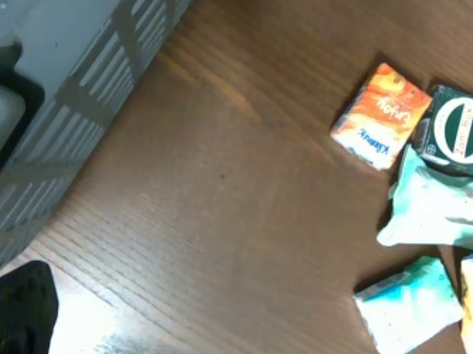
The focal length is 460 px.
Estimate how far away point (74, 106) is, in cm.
19.3
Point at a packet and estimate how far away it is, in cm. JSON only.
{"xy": [409, 307], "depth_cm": 35.2}
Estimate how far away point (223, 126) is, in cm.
37.8
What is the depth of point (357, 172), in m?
0.392
